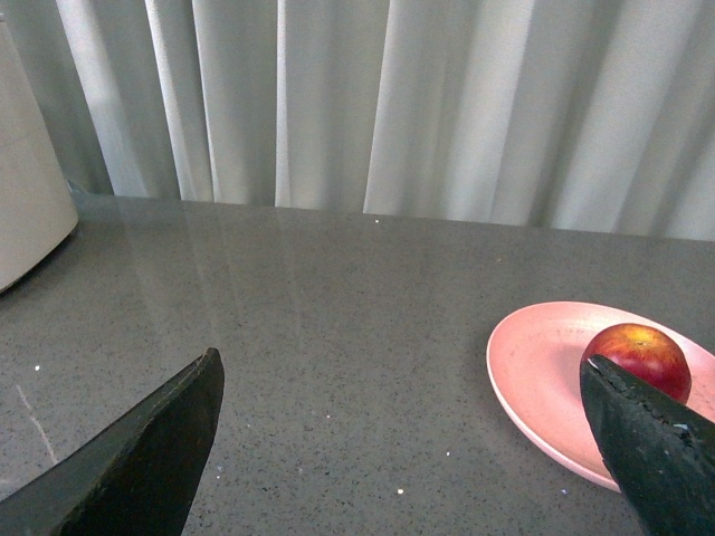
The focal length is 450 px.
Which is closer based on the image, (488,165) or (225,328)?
(225,328)

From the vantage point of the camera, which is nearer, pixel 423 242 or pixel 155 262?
pixel 155 262

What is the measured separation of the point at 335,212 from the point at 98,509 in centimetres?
71.1

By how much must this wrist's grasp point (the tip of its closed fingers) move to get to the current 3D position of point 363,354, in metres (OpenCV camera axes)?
(-0.002, 0.060, 0.351)

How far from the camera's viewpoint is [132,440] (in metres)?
0.070

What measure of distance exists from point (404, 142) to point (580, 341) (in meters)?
0.374

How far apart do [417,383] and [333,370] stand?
81 millimetres

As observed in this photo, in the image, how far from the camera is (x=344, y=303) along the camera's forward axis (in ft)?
1.740

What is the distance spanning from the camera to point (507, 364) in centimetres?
43.2

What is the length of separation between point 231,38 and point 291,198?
0.818ft

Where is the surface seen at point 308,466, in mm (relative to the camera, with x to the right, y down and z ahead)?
(-37, 149, 345)

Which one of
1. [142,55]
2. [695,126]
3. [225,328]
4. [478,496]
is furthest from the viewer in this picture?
[142,55]

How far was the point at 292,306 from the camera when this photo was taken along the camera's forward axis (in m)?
0.526

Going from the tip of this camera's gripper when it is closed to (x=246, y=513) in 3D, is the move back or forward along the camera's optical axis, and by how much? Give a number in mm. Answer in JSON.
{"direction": "forward", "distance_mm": 211}

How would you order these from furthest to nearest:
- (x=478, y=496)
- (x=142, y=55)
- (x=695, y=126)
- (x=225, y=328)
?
(x=142, y=55) → (x=695, y=126) → (x=225, y=328) → (x=478, y=496)

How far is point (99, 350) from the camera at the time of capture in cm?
45.9

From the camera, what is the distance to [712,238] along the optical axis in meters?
0.678

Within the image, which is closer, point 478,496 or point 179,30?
point 478,496

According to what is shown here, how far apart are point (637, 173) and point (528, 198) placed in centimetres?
15.5

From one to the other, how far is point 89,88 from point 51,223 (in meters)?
0.243

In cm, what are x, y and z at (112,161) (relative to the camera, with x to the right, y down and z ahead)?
(-42.8, -19.8, 77.5)

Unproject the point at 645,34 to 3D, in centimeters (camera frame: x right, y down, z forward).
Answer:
(35.6, -29.7, 54.5)

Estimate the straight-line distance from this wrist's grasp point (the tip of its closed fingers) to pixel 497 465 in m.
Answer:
0.295

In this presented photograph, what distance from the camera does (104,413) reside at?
388mm

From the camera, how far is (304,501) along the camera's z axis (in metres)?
0.320

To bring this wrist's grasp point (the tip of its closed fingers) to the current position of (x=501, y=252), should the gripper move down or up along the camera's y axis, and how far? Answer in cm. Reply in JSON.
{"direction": "up", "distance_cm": 5.2}

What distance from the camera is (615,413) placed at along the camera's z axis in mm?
87
